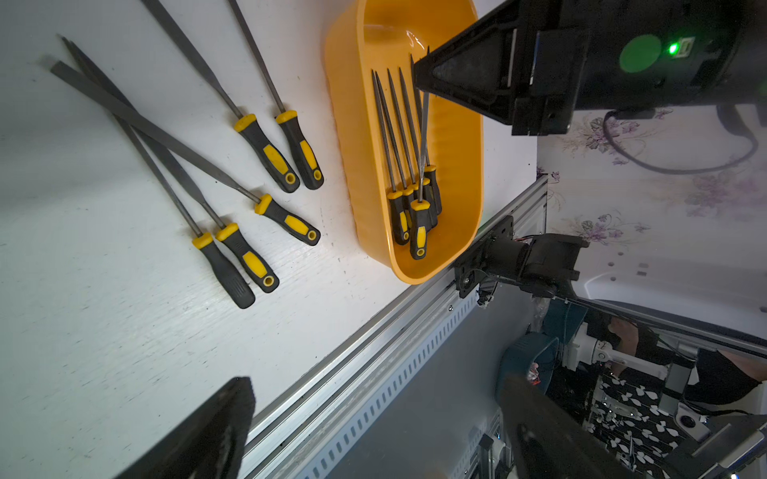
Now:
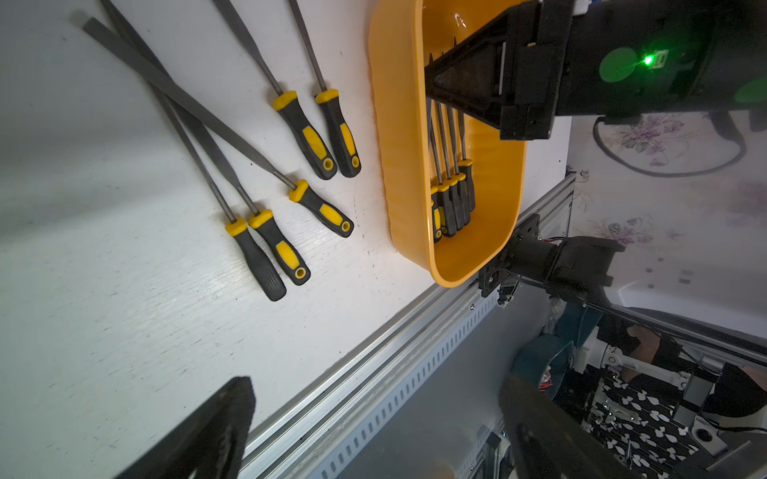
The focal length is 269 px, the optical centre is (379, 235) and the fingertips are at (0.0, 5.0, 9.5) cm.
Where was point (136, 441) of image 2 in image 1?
[110, 450]
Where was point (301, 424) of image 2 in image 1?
[280, 429]
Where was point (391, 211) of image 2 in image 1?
[356, 214]
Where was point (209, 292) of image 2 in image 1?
[180, 302]
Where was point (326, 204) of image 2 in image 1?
[291, 216]
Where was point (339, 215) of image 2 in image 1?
[305, 225]
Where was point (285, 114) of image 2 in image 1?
[246, 135]
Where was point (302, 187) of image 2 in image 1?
[266, 200]
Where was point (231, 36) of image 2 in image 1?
[191, 70]
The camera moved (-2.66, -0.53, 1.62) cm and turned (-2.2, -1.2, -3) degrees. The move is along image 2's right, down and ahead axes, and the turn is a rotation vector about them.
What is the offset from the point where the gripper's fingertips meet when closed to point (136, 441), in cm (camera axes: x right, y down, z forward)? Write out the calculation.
In image 1: (110, 450)
Lens distortion: small
Corrected for the turn = (110, 450) rotated by (2.2, 1.2, 3) degrees = (118, 416)
Parallax in y = 416 - 441 = -25 px
Pixels from centre = 416 - 235 = 181 px
Depth = (focal length × move down - pixels from centre × move ahead) / parallax = (269 × (-0.53) - 181 × 1.62) / (-25) = (-142.57 - 293.22) / (-25) = -435.79 / (-25) = 17.4 cm
Right of the camera ≈ -15.8 cm
Down from the camera ≈ 12.5 cm
From the fingertips = (right, down, depth) - fingertips = (-15.8, 12.5, 17.4) - (0.0, 5.0, 9.5) = (-15.8, 7.5, 7.9) cm
Between the fingers? no
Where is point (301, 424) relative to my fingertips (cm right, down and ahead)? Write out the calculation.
In image 1: (280, 429)
Lens distortion: small
Corrected for the turn = (280, 429) rotated by (2.2, 1.2, 3) degrees = (279, 407)
Parallax in x = 279 - 301 = -22 px
Pixels from centre = 279 - 379 = -100 px
Depth = (focal length × move right - pixels from centre × move ahead) / parallax = (269 × (-2.66) - (-100) × 1.62) / (-22) = (-715.54 - (-162)) / (-22) = -553.54 / (-22) = 25.2 cm
Right of the camera ≈ -7.3 cm
Down from the camera ≈ 16.6 cm
From the fingertips = (right, down, depth) - fingertips = (-7.3, 16.6, 25.2) - (0.0, 5.0, 9.5) = (-7.3, 11.6, 15.7) cm
Between the fingers? no
